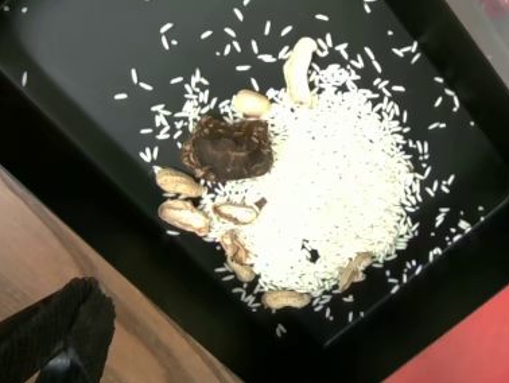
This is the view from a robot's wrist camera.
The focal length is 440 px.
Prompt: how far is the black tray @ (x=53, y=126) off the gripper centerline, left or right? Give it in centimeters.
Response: 13 centimeters to the left

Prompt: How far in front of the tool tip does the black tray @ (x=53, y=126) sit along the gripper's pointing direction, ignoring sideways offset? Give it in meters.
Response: 0.13 meters

